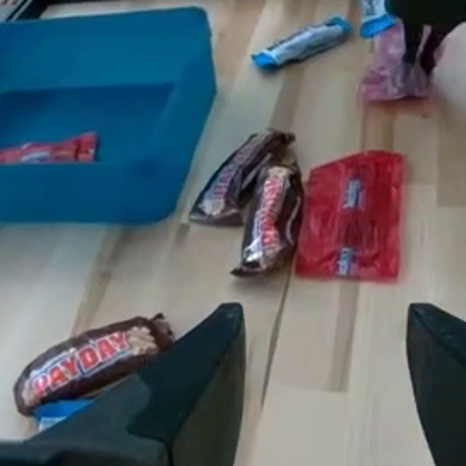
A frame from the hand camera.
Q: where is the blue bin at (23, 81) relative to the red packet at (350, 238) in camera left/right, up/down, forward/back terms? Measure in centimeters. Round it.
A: Left: 29 centimeters, up: 15 centimeters and forward: 18 centimeters.
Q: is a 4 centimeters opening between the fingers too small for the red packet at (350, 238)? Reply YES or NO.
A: YES.
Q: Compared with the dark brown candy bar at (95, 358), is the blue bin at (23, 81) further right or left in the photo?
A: Left.
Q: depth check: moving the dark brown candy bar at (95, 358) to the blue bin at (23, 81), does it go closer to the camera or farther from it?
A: Farther.
